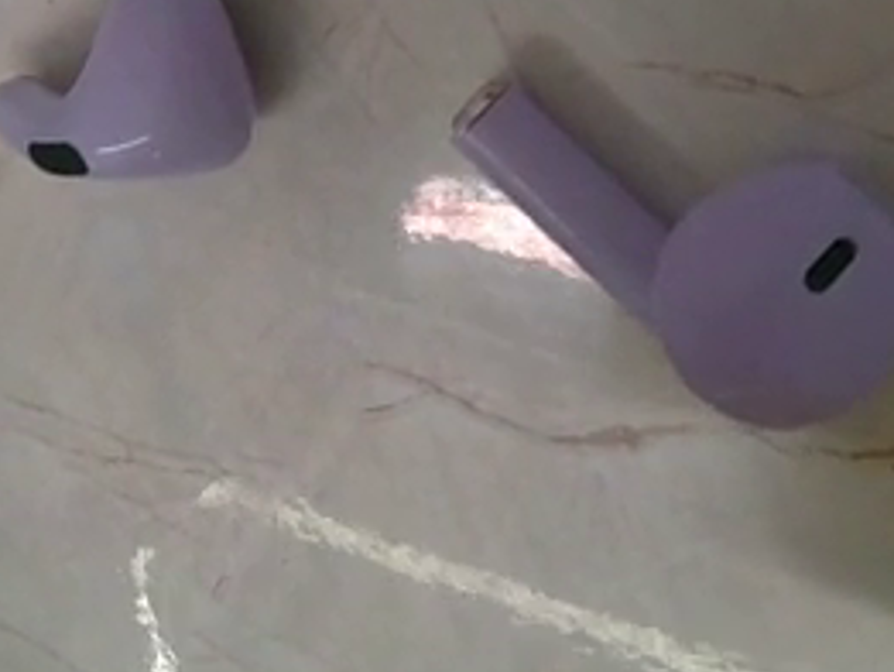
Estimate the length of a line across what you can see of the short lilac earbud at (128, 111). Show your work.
True span: about 1.8 cm
Edges: (55, 174), (230, 25)
Span in pixels = sqrt((230 - 55)^2 + (174 - 25)^2) = 230 px
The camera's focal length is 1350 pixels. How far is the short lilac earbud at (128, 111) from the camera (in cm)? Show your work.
Distance = focal length * true span / span in pixels = 1350 * 1.8 / 230 = 10.6 cm
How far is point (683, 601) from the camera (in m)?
0.109
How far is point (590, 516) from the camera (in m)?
0.110
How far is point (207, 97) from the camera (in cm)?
10.0
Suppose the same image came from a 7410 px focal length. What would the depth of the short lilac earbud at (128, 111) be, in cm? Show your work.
Distance = focal length * true span / span in pixels = 7410 * 1.8 / 230 = 58.0 cm
